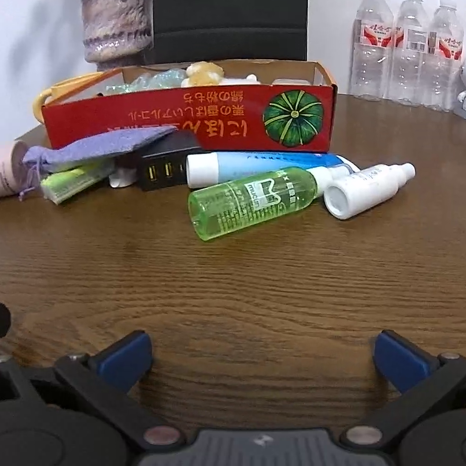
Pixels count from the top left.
- Suppose the blue-white tube and the small white bottle seen at [360, 191] switched positions. On which side of the small white bottle seen at [360, 191] would the blue-white tube then be, right or left?
a) left b) right
- b
- With pixel x growing to the right, is the x of the blue-white tube minus the x of the small white bottle seen at [360, 191] positive or negative?
a) negative b) positive
- a
